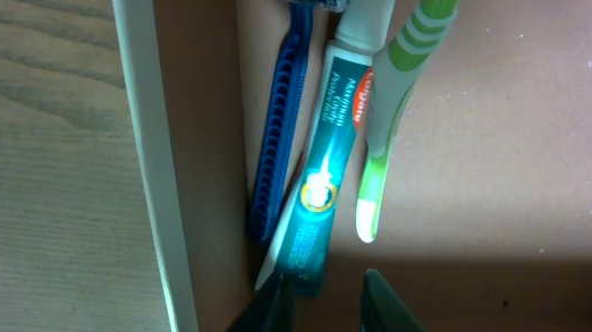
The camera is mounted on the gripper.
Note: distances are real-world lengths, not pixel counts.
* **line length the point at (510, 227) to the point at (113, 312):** 21.4 centimetres
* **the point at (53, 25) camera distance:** 14.8 centimetres
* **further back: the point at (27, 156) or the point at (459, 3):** The point at (27, 156)
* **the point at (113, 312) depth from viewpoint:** 20.7 centimetres
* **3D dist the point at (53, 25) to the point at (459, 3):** 15.8 centimetres
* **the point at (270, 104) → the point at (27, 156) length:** 11.4 centimetres
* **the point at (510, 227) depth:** 17.6 centimetres
